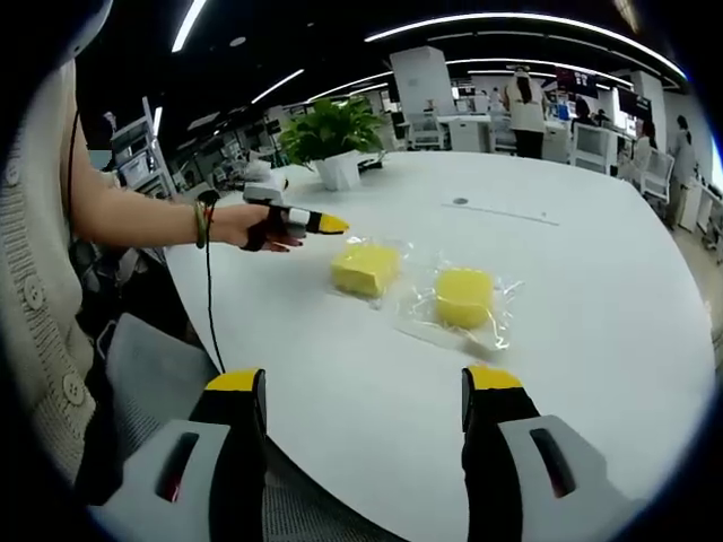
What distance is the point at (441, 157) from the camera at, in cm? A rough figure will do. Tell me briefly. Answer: Relative to the camera, the point at (441, 157) sits at a depth of 96 cm.
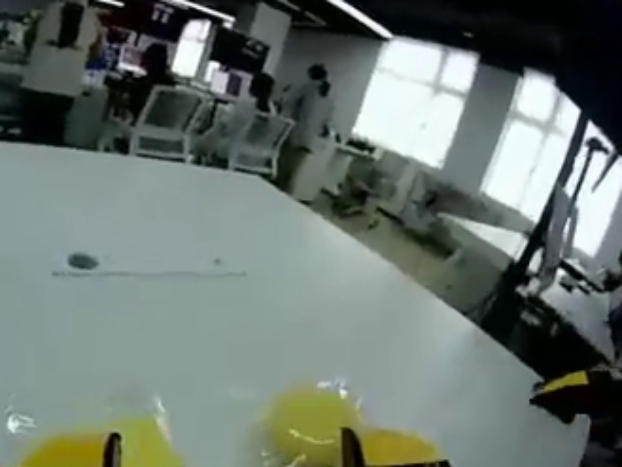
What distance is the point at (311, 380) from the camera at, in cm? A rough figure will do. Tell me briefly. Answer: Relative to the camera, the point at (311, 380) sits at a depth of 43 cm.
